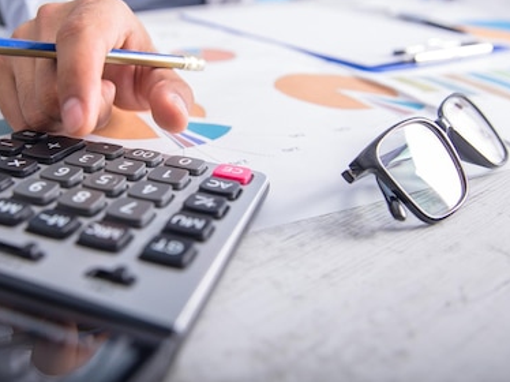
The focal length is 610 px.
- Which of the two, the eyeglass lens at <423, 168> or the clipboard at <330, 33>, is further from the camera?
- the clipboard
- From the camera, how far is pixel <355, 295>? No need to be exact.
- about 24cm
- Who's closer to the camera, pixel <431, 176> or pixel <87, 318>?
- pixel <87, 318>
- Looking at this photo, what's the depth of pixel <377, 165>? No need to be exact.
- about 29cm
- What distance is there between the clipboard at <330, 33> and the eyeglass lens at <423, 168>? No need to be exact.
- about 33cm
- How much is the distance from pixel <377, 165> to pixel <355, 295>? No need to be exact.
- about 7cm
